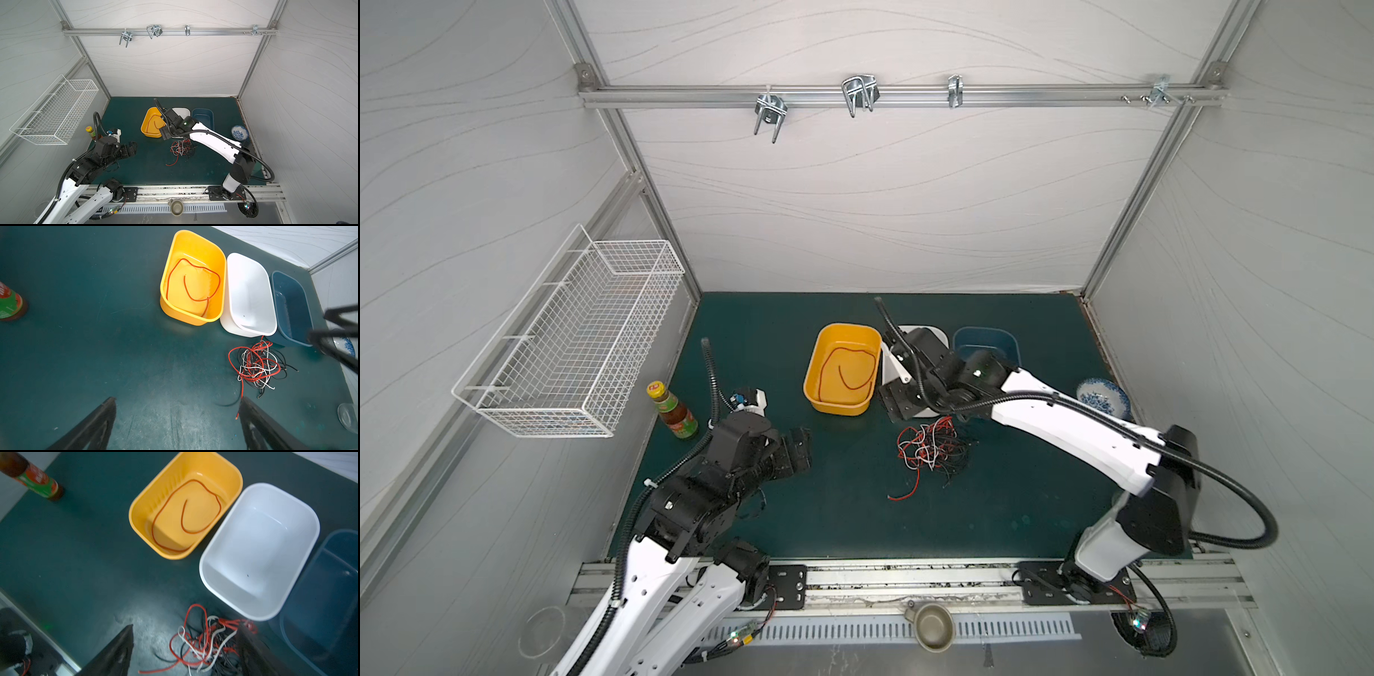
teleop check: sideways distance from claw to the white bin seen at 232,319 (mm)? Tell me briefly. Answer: 148 millimeters to the right, more or less.
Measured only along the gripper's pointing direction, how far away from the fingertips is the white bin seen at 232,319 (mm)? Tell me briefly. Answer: 240 millimeters ahead.
